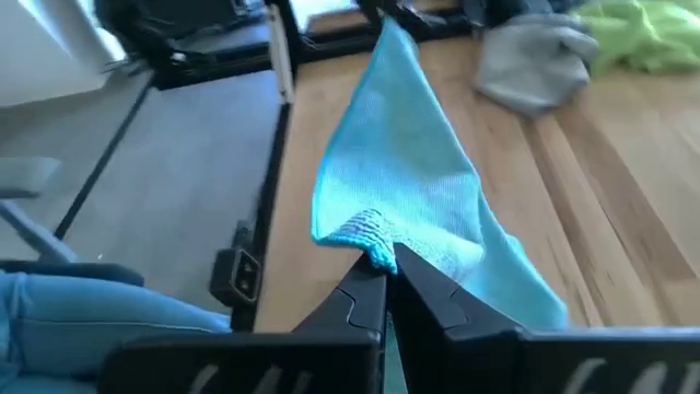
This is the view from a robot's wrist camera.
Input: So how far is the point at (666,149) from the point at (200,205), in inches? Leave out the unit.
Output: 60.5
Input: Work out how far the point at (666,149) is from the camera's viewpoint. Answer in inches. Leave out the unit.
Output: 14.9
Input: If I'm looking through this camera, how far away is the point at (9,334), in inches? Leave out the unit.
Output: 19.3
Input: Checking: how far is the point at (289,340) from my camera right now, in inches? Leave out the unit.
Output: 1.4
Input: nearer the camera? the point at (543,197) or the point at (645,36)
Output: point at (543,197)
